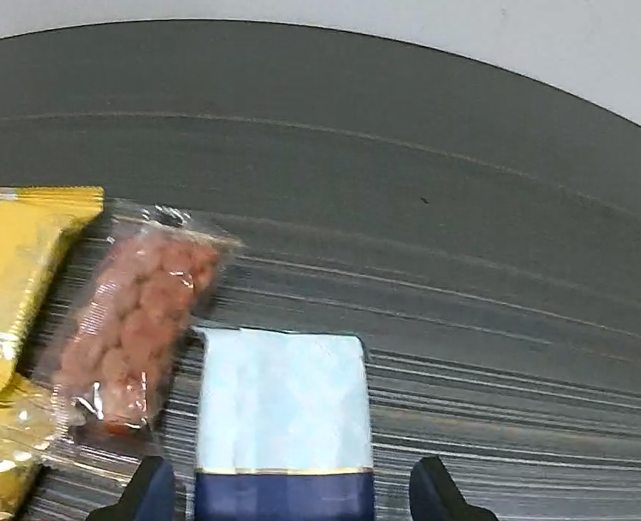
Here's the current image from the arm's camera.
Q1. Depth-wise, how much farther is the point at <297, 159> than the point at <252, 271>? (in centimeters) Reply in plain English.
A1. The point at <297, 159> is farther by 5 centimeters.

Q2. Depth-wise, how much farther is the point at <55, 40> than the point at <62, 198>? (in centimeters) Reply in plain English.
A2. The point at <55, 40> is farther by 15 centimeters.

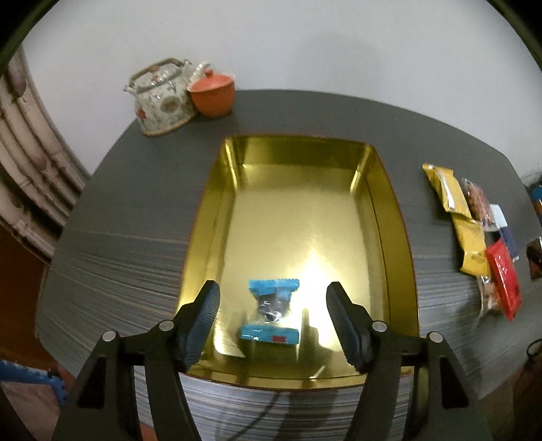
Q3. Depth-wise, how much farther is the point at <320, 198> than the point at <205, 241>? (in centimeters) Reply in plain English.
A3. The point at <320, 198> is farther by 5 centimeters.

